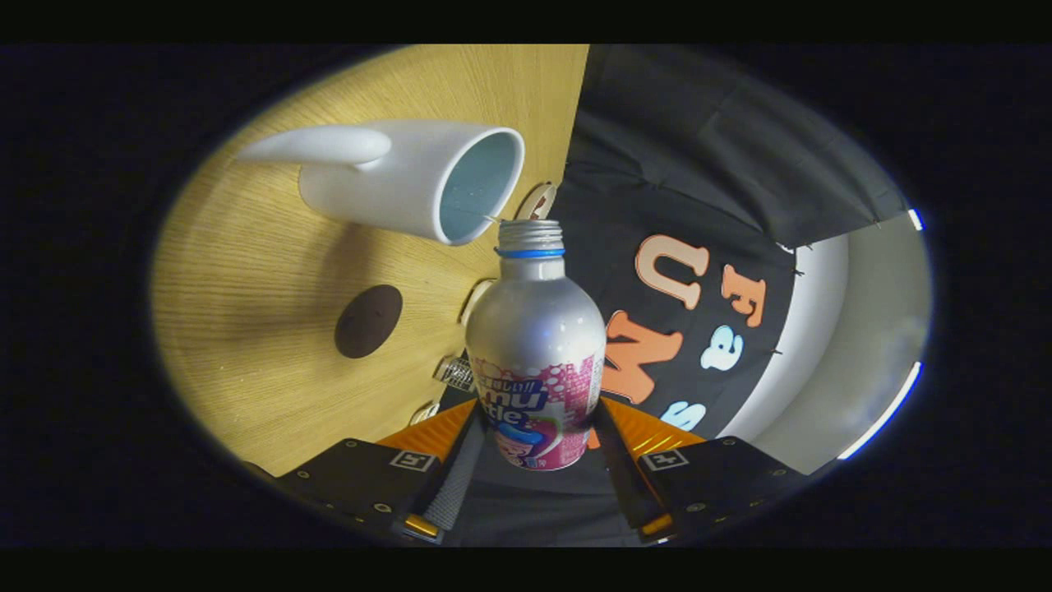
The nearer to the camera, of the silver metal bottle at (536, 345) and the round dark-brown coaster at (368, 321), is the silver metal bottle.
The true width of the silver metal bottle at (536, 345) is 6.3 cm.
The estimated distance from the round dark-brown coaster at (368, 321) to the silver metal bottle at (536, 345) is 25.4 cm.
